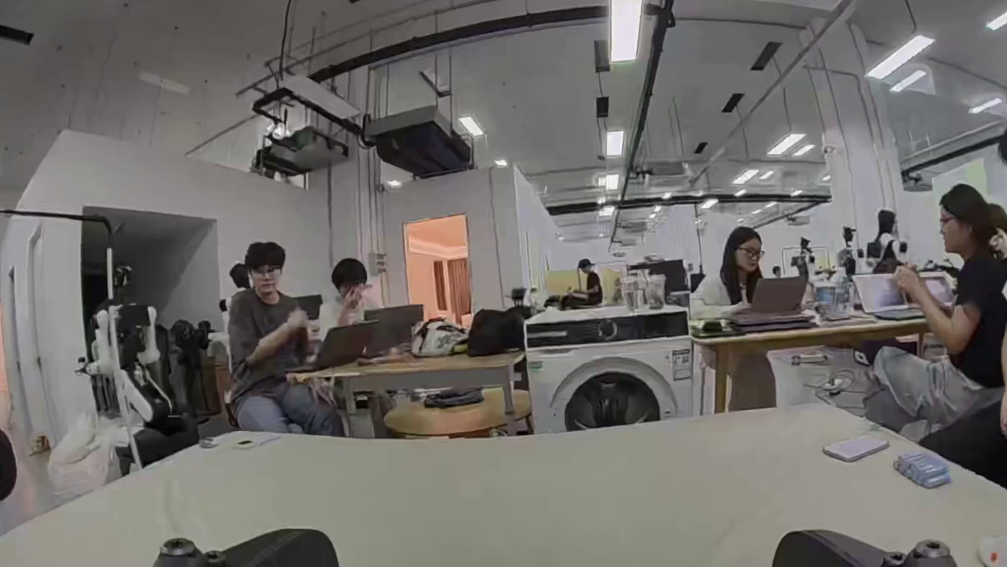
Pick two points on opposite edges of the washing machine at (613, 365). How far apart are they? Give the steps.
Physical span ≈ 57.9 cm
Edges: (528, 372), (692, 360)
Apparent span = √((692 - 528)² + (372 - 360)²) = 164 px
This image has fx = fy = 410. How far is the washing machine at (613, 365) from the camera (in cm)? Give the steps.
Distance from the camera = focal length · physical span / apparent span = 410 · 57.9 / 164 = 144.8 cm
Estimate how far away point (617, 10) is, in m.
2.791
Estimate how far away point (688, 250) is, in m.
7.824
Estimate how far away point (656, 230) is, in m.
8.058
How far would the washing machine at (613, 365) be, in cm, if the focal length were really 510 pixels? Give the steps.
Distance from the camera = focal length · physical span / apparent span = 510 · 57.9 / 164 = 180.1 cm
